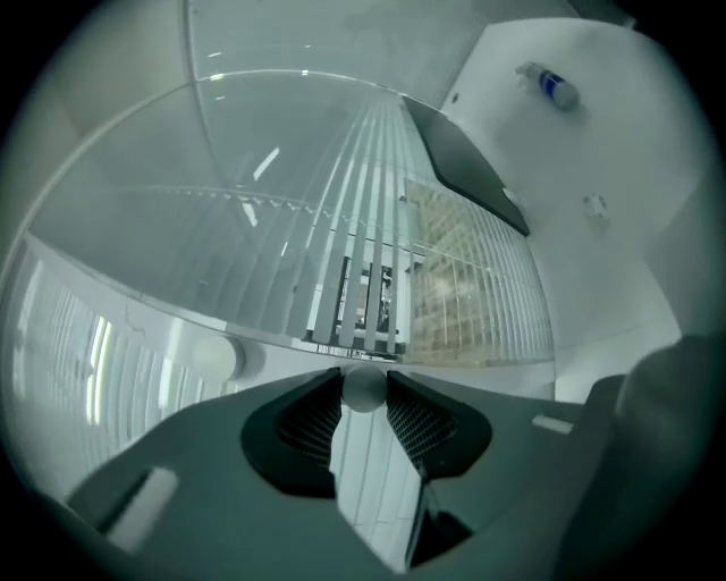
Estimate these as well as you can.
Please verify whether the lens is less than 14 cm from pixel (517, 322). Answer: No.
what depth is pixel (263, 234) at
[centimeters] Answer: 15.7 cm.
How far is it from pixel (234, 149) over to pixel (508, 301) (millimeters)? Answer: 503 mm.
